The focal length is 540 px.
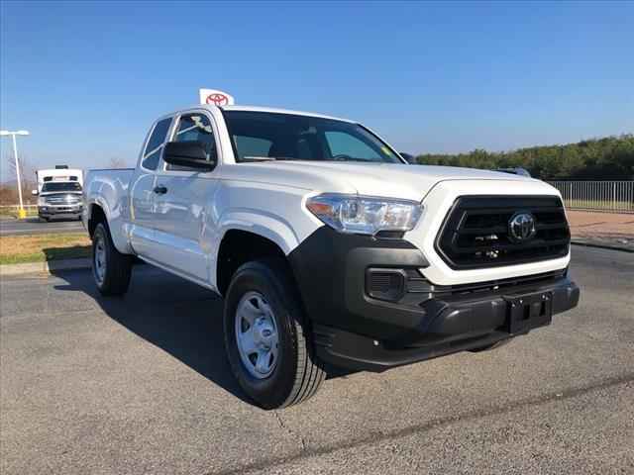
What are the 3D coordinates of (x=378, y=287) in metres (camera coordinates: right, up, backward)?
(0.32, -0.26, -2.73)

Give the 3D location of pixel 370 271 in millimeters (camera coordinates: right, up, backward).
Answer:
(274, -173, -2711)

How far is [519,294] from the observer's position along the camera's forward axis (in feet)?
9.93

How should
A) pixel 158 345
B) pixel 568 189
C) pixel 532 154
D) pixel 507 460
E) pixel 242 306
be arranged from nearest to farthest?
pixel 507 460
pixel 242 306
pixel 158 345
pixel 568 189
pixel 532 154

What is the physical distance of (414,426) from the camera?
10.1ft

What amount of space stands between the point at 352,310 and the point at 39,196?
24.9 metres

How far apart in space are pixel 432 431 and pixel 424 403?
1.27 ft

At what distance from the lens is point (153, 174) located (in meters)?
5.04

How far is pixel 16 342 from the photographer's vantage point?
4.83 meters

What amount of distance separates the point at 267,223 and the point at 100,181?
13.6 ft

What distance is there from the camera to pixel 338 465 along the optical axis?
105 inches

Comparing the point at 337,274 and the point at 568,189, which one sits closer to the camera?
the point at 337,274

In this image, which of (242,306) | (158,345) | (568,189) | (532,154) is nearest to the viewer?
(242,306)

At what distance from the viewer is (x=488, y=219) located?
297 centimetres

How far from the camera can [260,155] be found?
4098 mm

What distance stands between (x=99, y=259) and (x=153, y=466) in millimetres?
4587

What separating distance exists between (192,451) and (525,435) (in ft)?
5.90

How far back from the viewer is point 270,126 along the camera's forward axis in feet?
14.5

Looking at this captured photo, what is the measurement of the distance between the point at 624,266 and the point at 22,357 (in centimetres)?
851

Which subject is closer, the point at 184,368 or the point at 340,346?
the point at 340,346

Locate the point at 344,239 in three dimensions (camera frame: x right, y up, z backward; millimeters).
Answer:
(139, -13, -2734)

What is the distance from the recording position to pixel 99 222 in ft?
22.6

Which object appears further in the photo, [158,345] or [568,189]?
[568,189]
